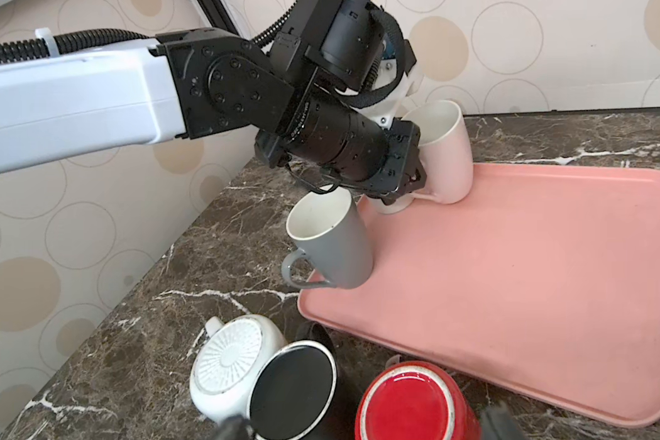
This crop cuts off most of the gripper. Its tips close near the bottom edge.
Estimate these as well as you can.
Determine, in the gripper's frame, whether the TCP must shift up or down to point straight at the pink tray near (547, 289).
To aim directly at the pink tray near (547, 289), the end effector must shift, in its own frame, down.
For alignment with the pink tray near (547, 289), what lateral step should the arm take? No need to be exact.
About 18 cm to the right, I think.
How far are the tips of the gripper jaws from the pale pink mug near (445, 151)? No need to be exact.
40 cm in a straight line.
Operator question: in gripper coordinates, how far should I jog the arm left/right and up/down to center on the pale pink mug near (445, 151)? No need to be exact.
It's 9 cm to the right and 8 cm down.
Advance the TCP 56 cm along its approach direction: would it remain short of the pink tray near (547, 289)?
Nope.
